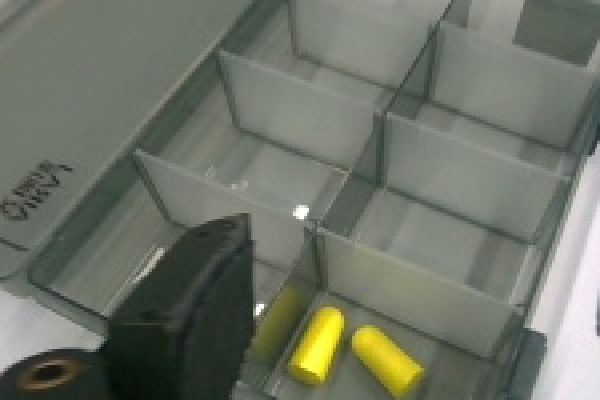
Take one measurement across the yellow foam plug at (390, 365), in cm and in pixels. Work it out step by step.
True size: about 2.5 cm
Edges: (356, 331), (413, 387)
Size in pixels = sqrt((413 - 356)^2 + (387 - 331)^2) = 80 px
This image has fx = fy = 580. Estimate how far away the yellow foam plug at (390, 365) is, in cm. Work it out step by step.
Distance = focal length * true size / size in pixels = 580 * 2.5 / 80 = 18.1 cm
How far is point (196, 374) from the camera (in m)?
0.071
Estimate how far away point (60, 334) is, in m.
0.193
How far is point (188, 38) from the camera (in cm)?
26.1
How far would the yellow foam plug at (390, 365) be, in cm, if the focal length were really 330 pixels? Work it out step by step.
Distance = focal length * true size / size in pixels = 330 * 2.5 / 80 = 10.3 cm
